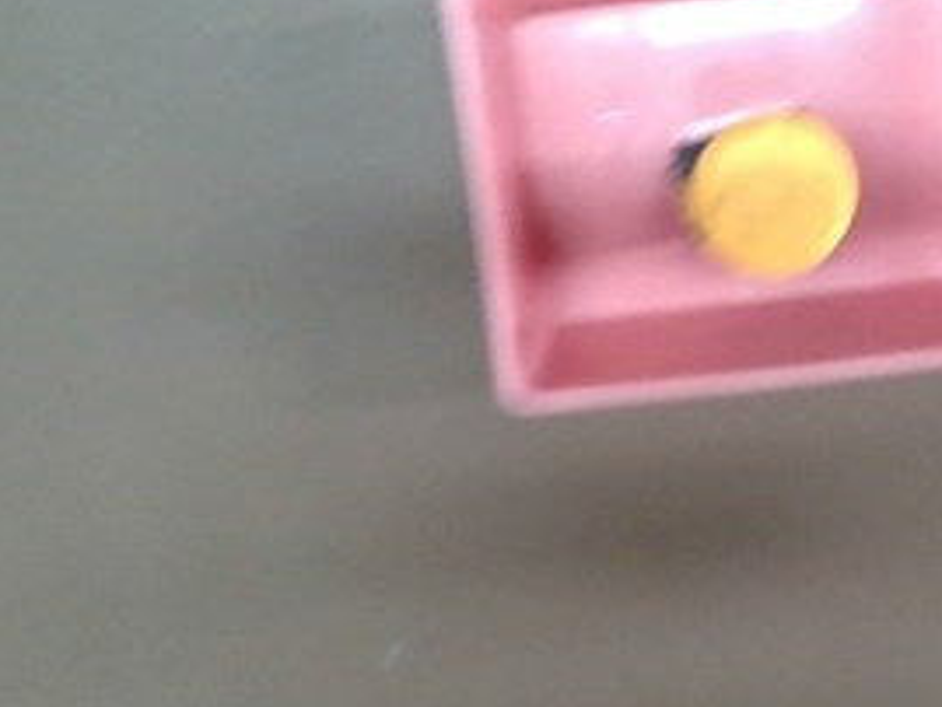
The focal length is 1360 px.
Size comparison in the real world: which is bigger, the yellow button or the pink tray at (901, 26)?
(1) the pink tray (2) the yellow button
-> (1) the pink tray
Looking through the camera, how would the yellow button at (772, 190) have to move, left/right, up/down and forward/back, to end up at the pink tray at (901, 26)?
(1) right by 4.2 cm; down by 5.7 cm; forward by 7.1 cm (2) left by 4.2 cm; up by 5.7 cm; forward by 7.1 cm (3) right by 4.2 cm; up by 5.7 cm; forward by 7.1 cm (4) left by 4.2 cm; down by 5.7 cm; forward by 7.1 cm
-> (3) right by 4.2 cm; up by 5.7 cm; forward by 7.1 cm
